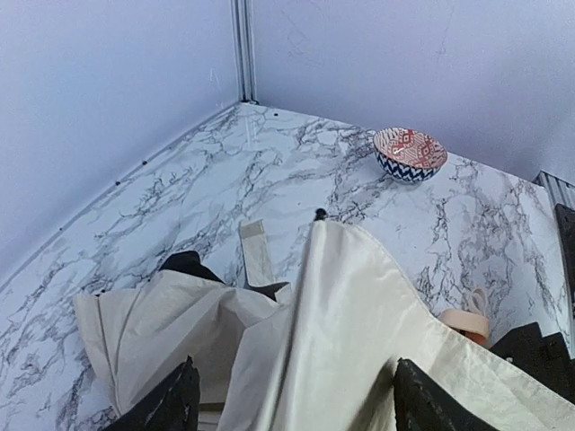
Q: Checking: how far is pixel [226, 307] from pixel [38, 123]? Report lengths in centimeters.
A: 39.5 cm
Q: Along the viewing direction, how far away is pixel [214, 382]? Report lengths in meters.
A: 0.239 m
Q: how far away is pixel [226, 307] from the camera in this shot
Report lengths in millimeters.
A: 267 mm
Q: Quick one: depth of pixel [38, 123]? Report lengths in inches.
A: 12.8 in
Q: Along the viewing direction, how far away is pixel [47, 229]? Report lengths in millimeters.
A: 387 mm
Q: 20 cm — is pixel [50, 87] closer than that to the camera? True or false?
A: false
